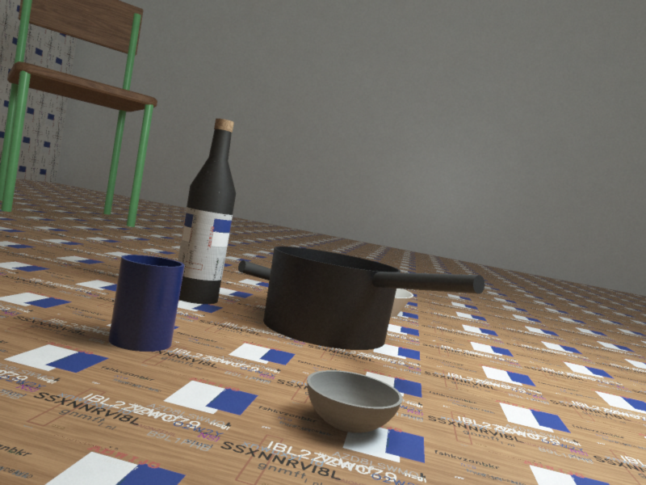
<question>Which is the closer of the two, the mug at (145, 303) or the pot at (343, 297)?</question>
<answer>mug</answer>
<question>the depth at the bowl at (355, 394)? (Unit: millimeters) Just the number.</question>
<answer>504</answer>
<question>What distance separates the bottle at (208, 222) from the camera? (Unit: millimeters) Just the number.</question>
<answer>822</answer>
